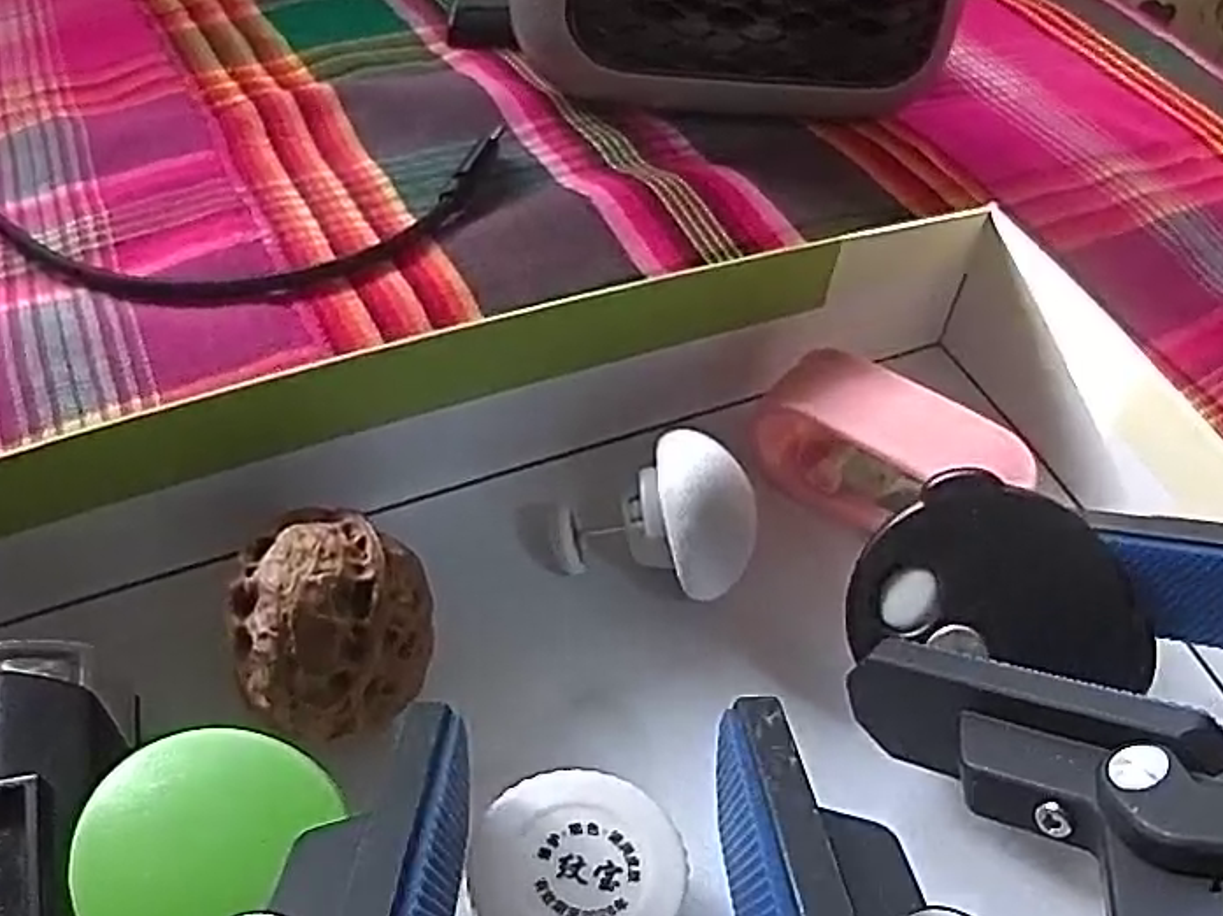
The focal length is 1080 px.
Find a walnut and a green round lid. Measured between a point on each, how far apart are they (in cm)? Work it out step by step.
Walnut: at (330, 606), depth ≈ 13.3 cm
Green round lid: at (185, 836), depth ≈ 10.6 cm
Difference across the image ≈ 2.5 cm
Depth difference = 13.3 − 10.6 = 2.7 cm
Distance = √(difference across the image² + depth difference²) = √(2.5² + 2.7²) = 3.7 cm
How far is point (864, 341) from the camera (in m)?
0.201
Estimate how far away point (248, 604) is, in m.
0.139
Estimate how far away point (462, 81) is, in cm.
26.9
